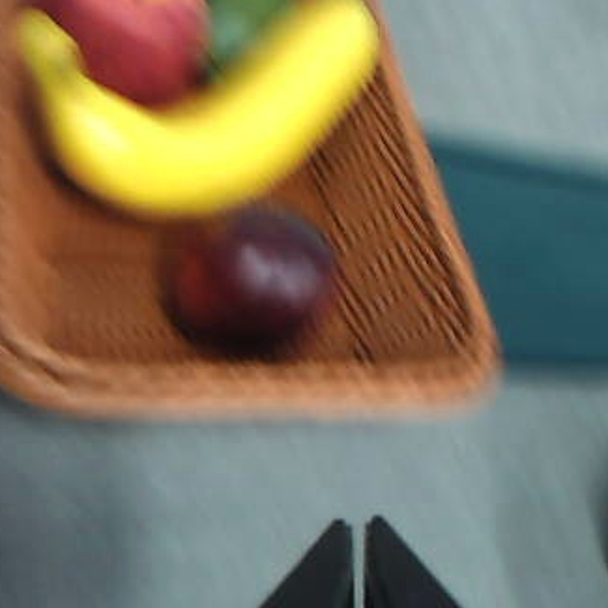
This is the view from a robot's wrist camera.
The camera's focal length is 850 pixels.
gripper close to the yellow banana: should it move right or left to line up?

left

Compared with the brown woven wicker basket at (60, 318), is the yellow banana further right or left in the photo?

right

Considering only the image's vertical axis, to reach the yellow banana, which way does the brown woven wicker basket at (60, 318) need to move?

up

